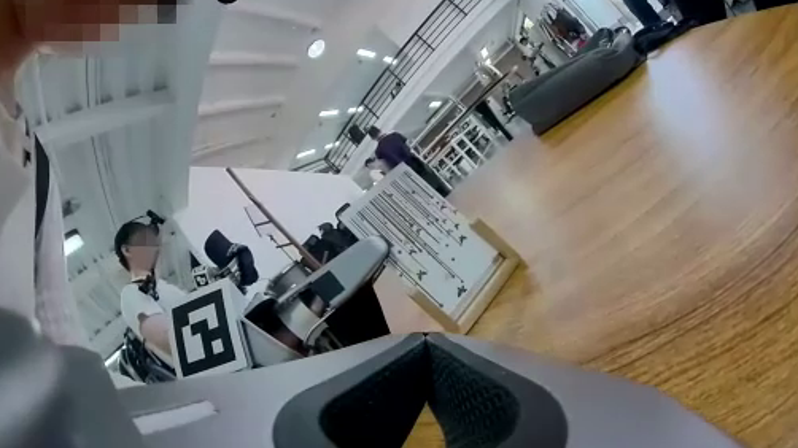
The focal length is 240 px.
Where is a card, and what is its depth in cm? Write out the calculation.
Position in the image: (429, 234)
Edge pixels: (371, 189), (480, 294)
Size in pixels = √((480 − 371)² + (294 − 189)²) = 151 px
Actual size ≈ 14.5 cm
Depth = focal length × actual size ÷ size in pixels = 240 × 14.5 ÷ 151 = 23.0 cm
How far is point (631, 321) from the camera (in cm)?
10.0
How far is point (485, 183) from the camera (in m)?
0.612
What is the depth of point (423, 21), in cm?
496.9
